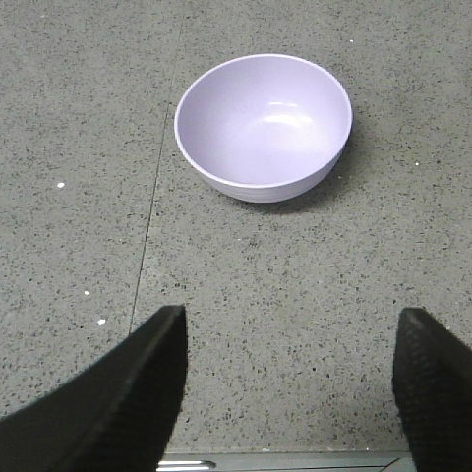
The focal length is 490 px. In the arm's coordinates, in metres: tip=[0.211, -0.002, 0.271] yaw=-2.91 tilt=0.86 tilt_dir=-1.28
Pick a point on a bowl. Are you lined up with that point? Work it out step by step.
Bowl: at (263, 122)
Spot straight below the gripper: (308, 425)
Error right in the picture ≈ -0.038 m
Error up in the picture ≈ 0.239 m
Picture right, in the arm's axes = (cos(yaw), sin(yaw)) = (cos(-2.91), sin(-2.91)) = (-0.973, -0.230)
Picture up, in the arm's axes = (-sin(yaw), cos(yaw)) = (0.230, -0.973)
Move = error right × picture right + error up × picture up = -0.038 × (-0.973, -0.230) + 0.239 × (0.230, -0.973) = (0.092, -0.224) m
Target = tip + move = (0.211, -0.002) + (0.092, -0.224) = (0.303, -0.226) m
Length of the move = √(0.092² + (-0.224)²) = 0.242 m
Lined up (within 0.02 m)? 0.242 ≥ 0.02, so no
